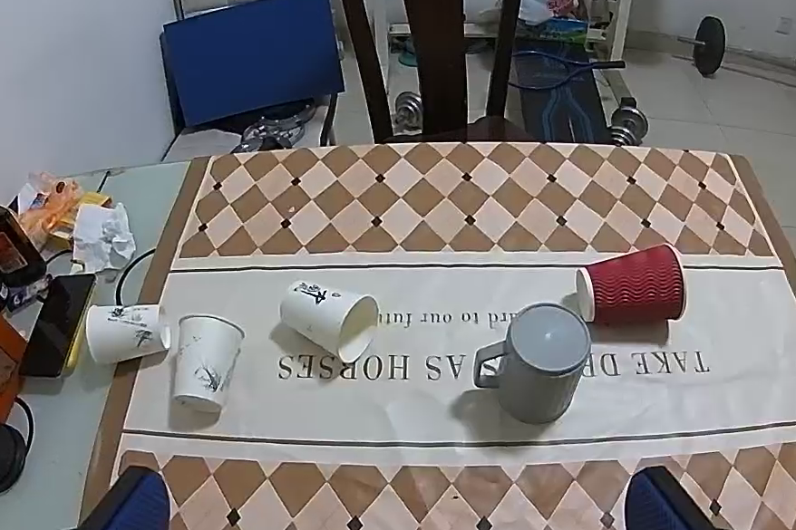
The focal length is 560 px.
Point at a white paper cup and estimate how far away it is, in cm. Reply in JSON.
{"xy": [327, 317], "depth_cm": 55.3}
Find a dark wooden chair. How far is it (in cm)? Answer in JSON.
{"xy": [435, 29], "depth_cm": 112.6}
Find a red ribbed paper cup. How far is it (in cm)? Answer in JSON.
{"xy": [633, 286], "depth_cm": 54.6}
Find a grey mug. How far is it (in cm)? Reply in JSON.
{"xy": [538, 362], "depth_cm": 46.8}
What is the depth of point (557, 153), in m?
0.769
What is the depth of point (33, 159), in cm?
78.1
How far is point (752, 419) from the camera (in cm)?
51.2
